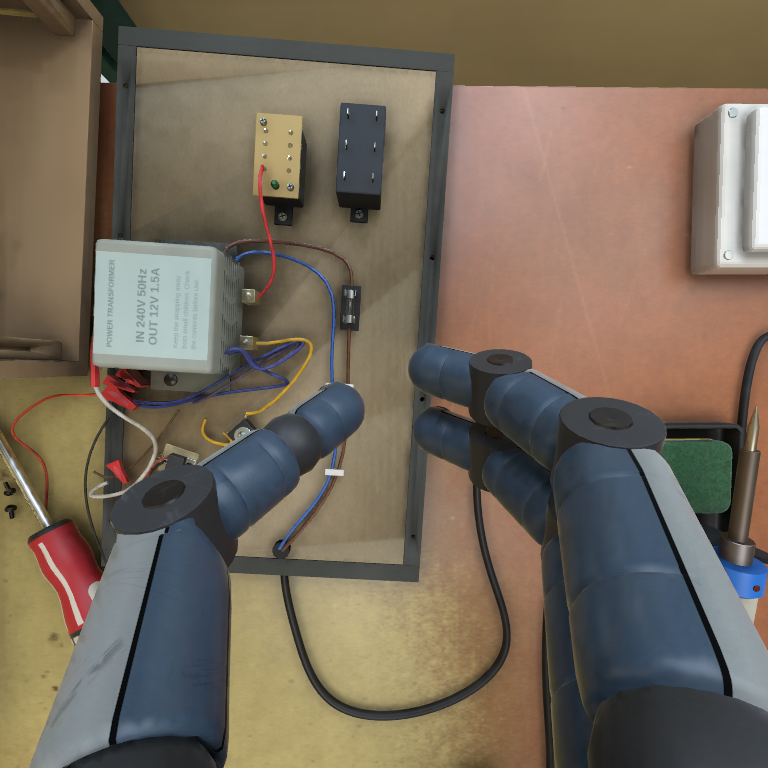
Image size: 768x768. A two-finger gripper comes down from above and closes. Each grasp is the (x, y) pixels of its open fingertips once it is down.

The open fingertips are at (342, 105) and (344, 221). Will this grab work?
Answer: Yes

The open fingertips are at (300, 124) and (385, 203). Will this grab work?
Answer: No

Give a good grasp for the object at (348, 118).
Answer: [[320, 168], [400, 171]]

